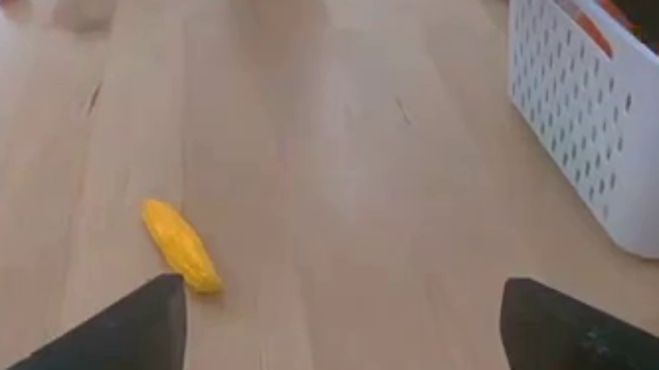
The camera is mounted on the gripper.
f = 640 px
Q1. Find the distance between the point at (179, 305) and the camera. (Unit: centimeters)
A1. About 9.4 cm.

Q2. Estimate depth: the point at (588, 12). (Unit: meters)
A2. About 0.232 m.

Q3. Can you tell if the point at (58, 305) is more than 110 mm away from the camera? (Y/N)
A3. Y.

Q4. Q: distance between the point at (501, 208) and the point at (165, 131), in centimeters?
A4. About 17.2 cm.

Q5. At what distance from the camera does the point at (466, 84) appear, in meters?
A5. About 0.350 m.

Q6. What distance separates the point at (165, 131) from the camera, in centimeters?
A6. About 33.3 cm.

